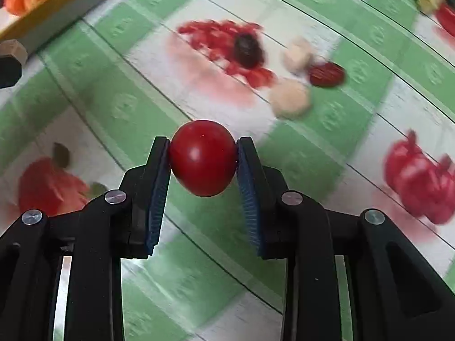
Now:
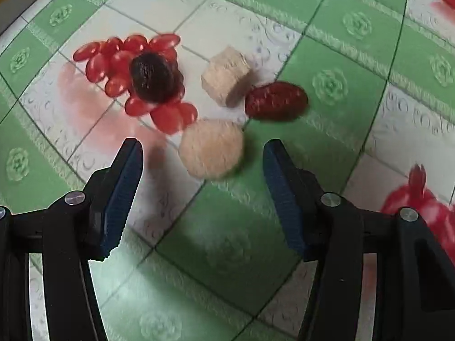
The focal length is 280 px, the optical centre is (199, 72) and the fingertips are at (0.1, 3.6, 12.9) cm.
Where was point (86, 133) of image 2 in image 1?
[191, 84]
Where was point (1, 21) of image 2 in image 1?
out of view
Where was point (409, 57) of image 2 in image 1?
[412, 61]
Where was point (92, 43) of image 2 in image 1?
[193, 22]
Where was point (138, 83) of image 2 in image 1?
[240, 52]
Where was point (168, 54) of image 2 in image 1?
[255, 36]
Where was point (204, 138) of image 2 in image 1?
[287, 89]
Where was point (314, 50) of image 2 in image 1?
[349, 47]
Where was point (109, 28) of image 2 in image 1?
[205, 12]
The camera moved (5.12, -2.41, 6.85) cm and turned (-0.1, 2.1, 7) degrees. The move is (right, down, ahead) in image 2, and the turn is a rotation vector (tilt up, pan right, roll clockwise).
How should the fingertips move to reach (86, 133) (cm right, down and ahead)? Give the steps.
Same point in image 1: (191, 84)
Lens distortion: too large to triangulate
Estimated depth ≈ 14.6 cm
Right of the camera ≈ -6.4 cm
Down from the camera ≈ 3.4 cm
Offset = (right, down, depth) - fingertips = (-6.4, 3.4, 14.6) - (0.1, 3.6, 12.9) = (-6.5, -0.2, 1.7) cm
Between the fingers? no
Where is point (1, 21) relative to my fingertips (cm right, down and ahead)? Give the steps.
Same point in image 1: out of view, so can't triangulate
Estimated depth ≈ 19.8 cm
Right of the camera ≈ -17.5 cm
Down from the camera ≈ -4.5 cm
Offset = (right, down, depth) - fingertips = (-17.5, -4.5, 19.8) - (0.1, 3.6, 12.9) = (-17.6, -8.1, 6.9) cm
Between the fingers? no
